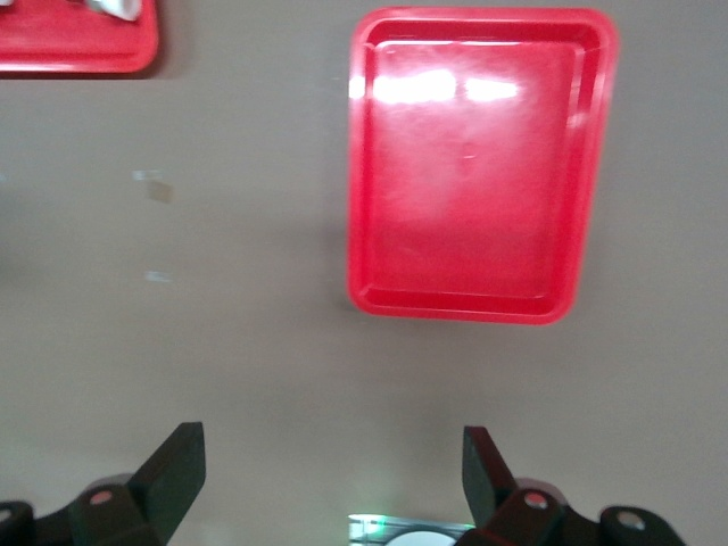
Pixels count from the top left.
What's the range from the camera to the surface at (655, 501)? Use centimetres. 60
What's the range from the camera to the surface at (302, 130)? Use centimetres. 51
What's the range from the camera to the surface at (445, 416)? Use centimetres. 60
